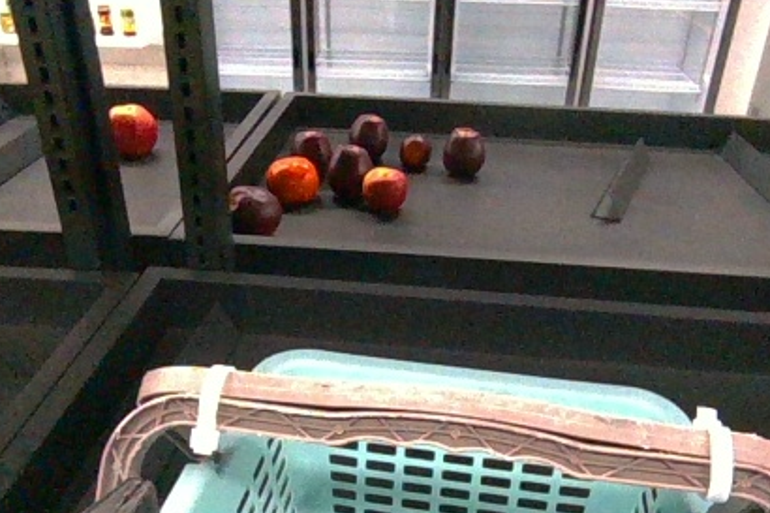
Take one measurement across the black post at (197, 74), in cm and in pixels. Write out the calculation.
True span: about 4.8 cm
Edges: (169, 77), (216, 73)
Span in the image = sqrt((216 - 169)^2 + (77 - 73)^2) = 47 px
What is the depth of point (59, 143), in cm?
83.0
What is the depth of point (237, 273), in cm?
90.0
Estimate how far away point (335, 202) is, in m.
1.290
